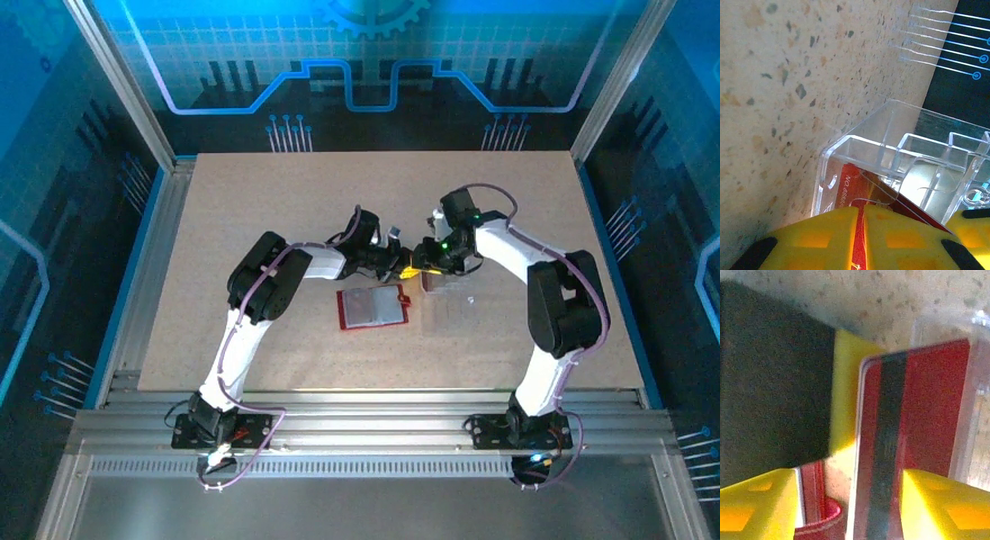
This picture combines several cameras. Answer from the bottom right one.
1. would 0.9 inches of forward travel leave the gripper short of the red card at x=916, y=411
no
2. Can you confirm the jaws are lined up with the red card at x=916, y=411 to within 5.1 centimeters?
yes
